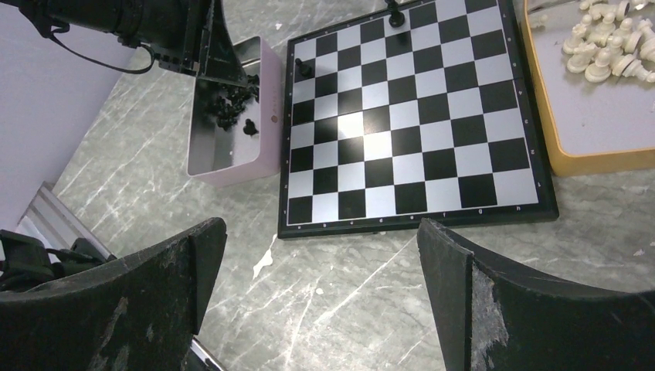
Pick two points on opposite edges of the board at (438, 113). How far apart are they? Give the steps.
Real span ≈ 28.1 cm
Edges: (284, 123), (534, 107)
Span in the image = √((534 - 284)² + (123 - 107)²) = 251 px
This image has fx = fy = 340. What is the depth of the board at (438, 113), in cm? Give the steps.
Distance from the camera = focal length × real span / span in the image = 340 × 28.1 / 251 = 38.1 cm
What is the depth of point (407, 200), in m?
0.34
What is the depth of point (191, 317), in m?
0.12
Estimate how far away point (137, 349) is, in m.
0.08
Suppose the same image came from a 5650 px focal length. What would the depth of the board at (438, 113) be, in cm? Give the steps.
Distance from the camera = focal length × real span / span in the image = 5650 × 28.1 / 251 = 632.5 cm
